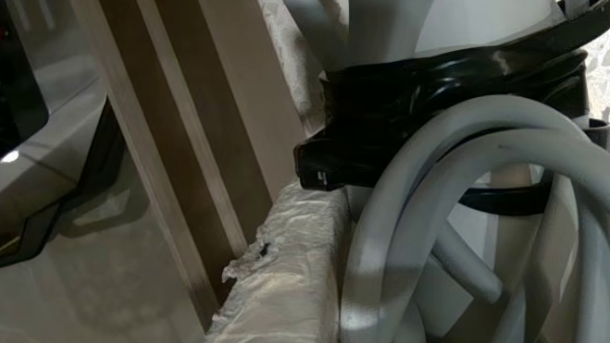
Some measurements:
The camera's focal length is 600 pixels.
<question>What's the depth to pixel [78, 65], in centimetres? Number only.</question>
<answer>79.9</answer>
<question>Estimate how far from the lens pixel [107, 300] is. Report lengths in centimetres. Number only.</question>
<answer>107.3</answer>
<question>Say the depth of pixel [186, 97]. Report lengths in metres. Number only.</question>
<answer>0.645</answer>
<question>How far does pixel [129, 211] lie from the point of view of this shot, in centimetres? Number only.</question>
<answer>104.6</answer>
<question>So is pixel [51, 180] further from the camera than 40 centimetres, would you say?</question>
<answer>Yes</answer>
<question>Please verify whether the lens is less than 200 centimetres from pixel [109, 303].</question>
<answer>Yes</answer>
